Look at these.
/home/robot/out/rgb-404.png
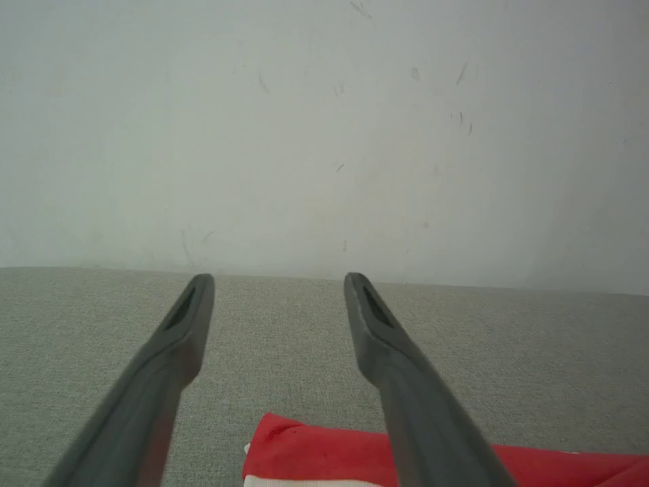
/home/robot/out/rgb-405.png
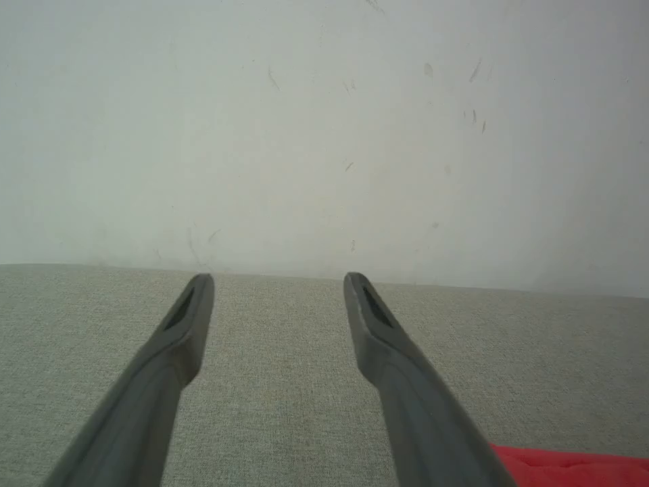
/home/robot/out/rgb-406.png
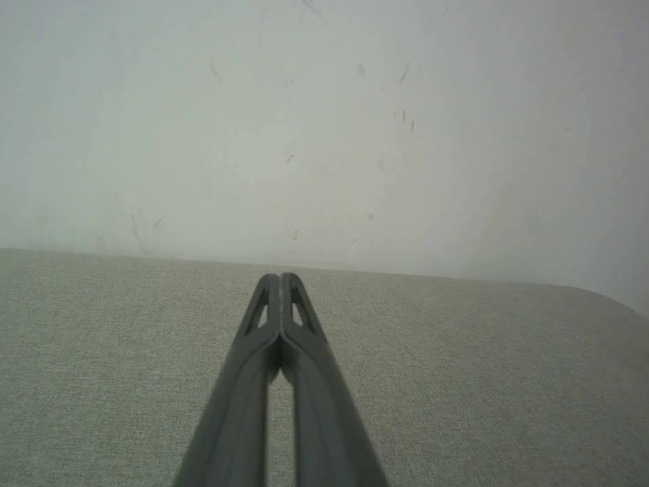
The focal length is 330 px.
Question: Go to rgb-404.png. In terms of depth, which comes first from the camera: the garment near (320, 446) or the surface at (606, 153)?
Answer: The garment near (320, 446).

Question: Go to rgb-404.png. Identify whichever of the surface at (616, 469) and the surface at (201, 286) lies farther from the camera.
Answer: The surface at (616, 469).

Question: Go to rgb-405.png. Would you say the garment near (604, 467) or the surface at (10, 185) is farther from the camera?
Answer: The surface at (10, 185).

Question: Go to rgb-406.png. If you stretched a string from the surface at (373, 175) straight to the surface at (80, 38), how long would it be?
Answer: 45 centimeters.

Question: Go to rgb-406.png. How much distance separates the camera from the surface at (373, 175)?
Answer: 54 centimeters.

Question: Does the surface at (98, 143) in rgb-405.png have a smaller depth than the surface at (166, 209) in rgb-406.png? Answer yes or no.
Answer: Yes.

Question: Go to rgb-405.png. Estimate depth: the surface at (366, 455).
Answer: 21 centimeters.

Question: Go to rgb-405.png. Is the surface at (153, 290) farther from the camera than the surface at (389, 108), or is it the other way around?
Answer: The surface at (389, 108).

